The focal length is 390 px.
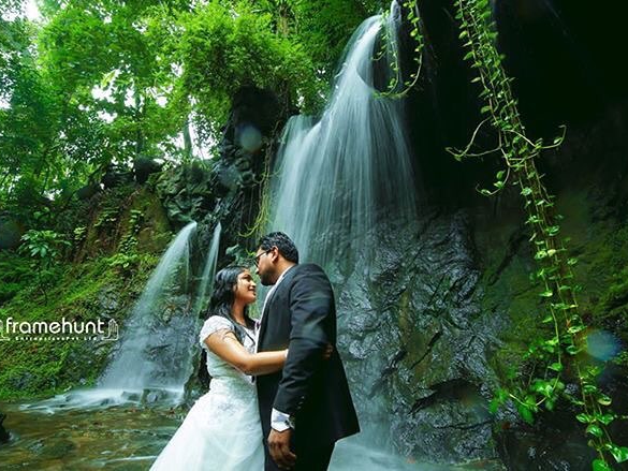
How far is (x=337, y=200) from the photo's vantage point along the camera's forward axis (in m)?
6.71

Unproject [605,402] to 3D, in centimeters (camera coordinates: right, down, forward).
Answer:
(145, 83, 205)

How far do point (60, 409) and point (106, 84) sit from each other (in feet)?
35.7

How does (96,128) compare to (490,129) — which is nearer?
(490,129)

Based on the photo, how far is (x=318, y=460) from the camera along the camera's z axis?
1.87 m

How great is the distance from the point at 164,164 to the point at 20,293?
598cm

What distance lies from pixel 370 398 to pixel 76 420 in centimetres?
427

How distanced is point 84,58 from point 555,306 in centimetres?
1576

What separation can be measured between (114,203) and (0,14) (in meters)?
6.40

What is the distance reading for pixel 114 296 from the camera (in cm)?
985

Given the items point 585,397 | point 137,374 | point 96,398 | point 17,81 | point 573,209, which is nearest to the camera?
point 585,397

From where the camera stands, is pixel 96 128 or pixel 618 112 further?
pixel 96 128

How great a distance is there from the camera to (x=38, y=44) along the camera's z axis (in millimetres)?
15397

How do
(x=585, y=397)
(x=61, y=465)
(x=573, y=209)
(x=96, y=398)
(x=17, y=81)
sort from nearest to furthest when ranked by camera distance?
(x=585, y=397)
(x=61, y=465)
(x=573, y=209)
(x=96, y=398)
(x=17, y=81)

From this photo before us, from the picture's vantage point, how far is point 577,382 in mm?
3353

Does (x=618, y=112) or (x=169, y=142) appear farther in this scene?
(x=169, y=142)

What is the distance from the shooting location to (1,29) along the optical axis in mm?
11163

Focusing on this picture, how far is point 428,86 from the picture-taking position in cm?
516

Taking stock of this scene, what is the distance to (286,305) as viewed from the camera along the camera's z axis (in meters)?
2.03

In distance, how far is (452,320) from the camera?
15.9 feet

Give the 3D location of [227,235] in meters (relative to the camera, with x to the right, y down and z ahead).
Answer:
(-1.97, 0.00, 8.63)

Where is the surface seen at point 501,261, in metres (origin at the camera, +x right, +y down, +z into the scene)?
(2.32, 0.32, 5.03)

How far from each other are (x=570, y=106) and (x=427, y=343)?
10.9 feet
